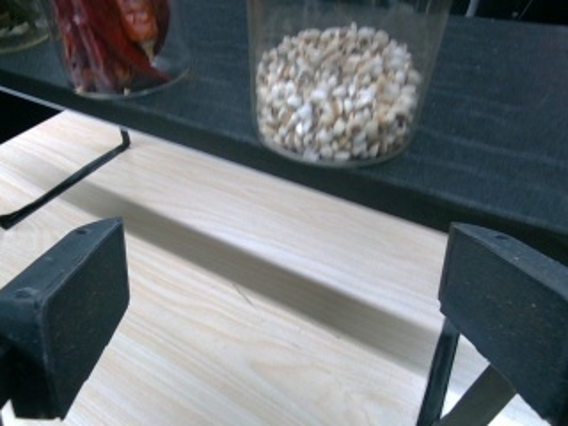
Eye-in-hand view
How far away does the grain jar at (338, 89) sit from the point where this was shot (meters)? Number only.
0.123
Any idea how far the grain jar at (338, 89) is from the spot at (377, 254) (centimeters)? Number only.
29.7
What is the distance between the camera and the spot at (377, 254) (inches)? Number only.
15.7
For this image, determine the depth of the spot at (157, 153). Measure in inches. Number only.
20.6
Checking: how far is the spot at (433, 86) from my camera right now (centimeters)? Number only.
18.8
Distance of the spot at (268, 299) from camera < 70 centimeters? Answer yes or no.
Yes.
